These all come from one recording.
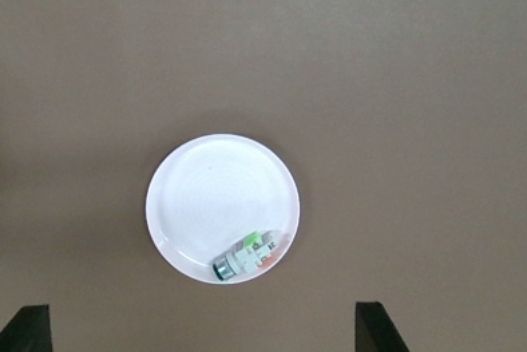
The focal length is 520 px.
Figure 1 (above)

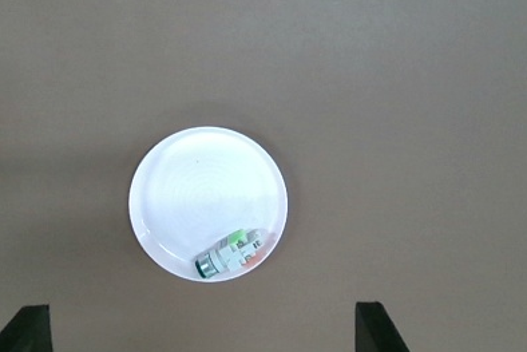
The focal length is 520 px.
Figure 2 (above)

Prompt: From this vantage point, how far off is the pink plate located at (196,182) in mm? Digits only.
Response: 613

